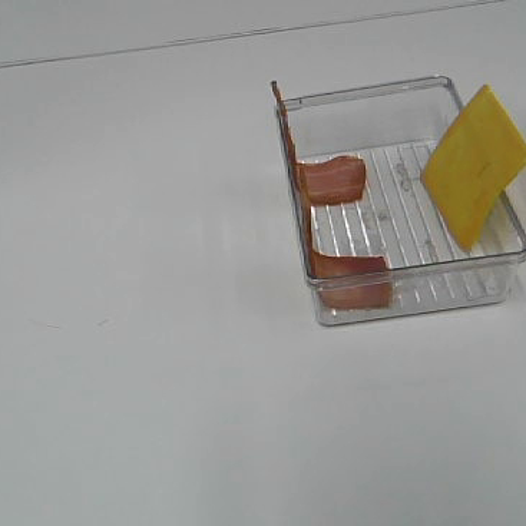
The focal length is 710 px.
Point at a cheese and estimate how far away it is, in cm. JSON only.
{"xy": [483, 151], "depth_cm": 46.5}
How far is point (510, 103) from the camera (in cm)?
58.6
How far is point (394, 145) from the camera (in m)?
0.564
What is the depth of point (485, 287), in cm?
44.3
